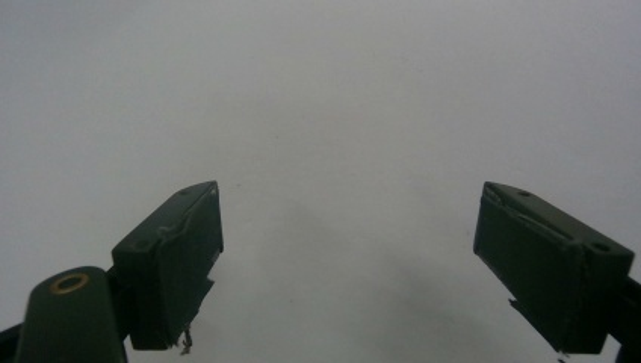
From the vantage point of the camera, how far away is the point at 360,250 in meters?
0.130

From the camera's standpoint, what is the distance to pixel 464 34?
202mm

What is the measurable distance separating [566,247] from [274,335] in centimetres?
9.1

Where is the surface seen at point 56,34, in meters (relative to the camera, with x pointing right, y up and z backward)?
(-0.144, 0.081, -0.179)

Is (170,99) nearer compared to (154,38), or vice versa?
(170,99)

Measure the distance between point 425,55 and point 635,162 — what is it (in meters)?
0.117

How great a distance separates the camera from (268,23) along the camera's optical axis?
196mm

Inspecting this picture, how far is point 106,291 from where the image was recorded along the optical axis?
59mm

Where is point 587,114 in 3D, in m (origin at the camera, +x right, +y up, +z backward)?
(0.143, 0.036, -0.175)

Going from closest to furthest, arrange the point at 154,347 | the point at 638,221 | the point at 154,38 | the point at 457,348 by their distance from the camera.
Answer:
the point at 154,347 < the point at 457,348 < the point at 638,221 < the point at 154,38

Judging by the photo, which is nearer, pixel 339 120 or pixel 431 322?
pixel 431 322

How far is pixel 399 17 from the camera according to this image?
0.679 feet

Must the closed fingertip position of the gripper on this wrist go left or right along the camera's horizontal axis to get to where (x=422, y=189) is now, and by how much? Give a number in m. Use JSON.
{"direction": "right", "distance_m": 0.037}

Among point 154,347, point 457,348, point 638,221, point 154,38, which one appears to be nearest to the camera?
point 154,347

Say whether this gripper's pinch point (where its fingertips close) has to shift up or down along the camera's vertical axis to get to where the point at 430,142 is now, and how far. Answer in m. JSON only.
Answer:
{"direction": "up", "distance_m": 0.025}

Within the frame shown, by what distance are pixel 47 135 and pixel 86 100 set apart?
0.93 inches

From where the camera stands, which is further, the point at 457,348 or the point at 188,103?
the point at 188,103

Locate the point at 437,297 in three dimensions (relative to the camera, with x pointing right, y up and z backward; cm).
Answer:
(4.4, -4.4, -12.3)

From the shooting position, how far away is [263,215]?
135 millimetres

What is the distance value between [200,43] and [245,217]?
0.111m

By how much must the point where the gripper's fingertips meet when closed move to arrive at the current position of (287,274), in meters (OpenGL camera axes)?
(-0.021, -0.029, -0.012)

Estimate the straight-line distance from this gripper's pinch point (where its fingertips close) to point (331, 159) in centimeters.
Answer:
4.2

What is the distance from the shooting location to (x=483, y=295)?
0.124 m

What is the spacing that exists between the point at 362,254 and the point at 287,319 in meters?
0.037

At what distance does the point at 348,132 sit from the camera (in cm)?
15.9

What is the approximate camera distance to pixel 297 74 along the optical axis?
0.577ft

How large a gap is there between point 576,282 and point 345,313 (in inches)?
2.93
